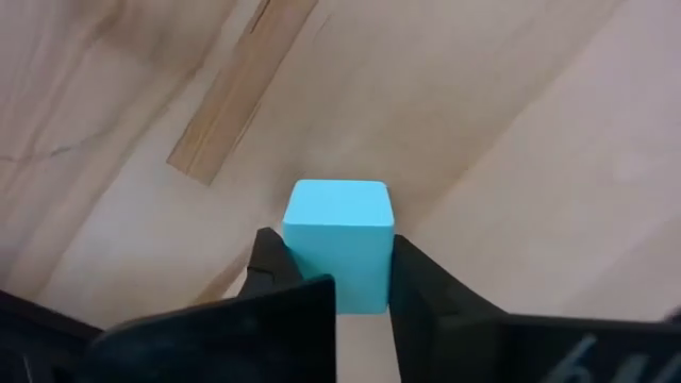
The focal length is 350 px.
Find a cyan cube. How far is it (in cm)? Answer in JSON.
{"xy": [338, 221], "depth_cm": 9.3}
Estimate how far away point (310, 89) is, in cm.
11.1
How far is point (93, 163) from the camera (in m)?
0.116
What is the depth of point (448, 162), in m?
0.126
